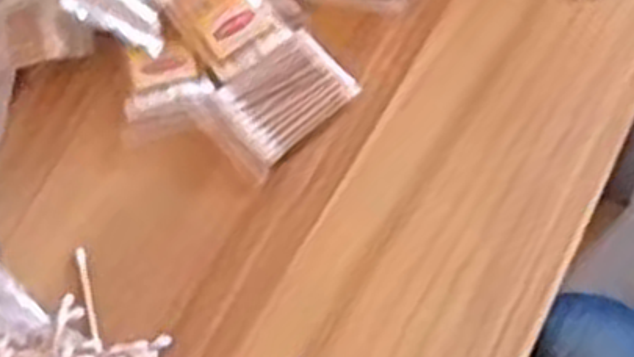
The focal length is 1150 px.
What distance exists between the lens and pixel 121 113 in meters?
0.708

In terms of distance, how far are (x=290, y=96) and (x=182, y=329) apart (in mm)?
153

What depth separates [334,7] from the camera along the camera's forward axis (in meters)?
0.729

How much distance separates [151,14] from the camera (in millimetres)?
704

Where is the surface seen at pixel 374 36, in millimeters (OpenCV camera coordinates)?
(37, -89, 721)

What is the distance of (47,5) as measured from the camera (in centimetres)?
69.9

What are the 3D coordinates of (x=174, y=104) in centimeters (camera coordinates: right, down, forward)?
(-8.6, -4.5, 70.0)

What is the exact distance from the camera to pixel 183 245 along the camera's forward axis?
67.7 centimetres

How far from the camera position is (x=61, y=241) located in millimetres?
681

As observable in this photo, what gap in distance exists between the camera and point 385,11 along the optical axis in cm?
72.7

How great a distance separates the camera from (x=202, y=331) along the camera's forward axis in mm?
647

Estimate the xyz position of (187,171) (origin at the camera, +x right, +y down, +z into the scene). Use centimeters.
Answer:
(-7.7, -0.4, 69.4)

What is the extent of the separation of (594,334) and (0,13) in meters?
0.394

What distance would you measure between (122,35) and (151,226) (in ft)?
0.379

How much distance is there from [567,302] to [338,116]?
177mm

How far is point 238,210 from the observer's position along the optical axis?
68.0cm
